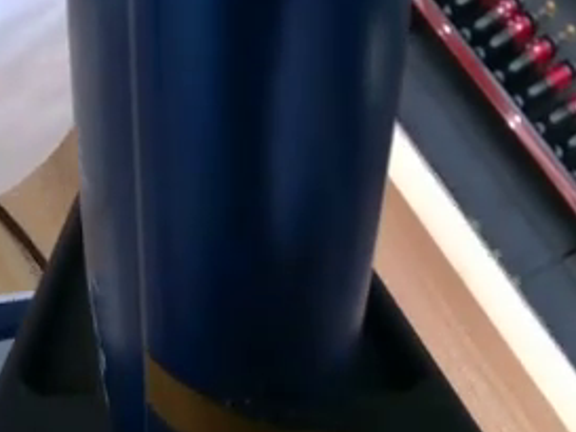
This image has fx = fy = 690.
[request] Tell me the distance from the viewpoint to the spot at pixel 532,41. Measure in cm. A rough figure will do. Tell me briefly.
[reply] Estimated at 196 cm.
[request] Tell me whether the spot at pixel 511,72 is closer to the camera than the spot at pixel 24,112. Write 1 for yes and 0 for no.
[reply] 0
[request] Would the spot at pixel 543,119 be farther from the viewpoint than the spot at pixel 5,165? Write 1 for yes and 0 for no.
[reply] 1
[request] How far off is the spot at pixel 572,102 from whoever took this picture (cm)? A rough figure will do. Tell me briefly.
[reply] The depth is 194 cm.
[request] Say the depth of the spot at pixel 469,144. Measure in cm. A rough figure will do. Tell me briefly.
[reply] It's roughly 217 cm from the lens.
